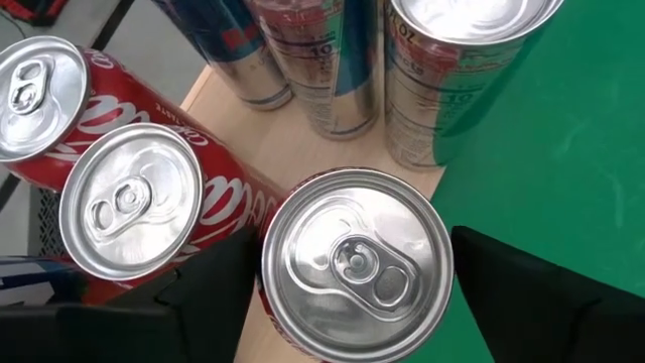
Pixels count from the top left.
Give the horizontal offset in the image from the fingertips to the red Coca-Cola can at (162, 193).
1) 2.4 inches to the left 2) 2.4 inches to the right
1)
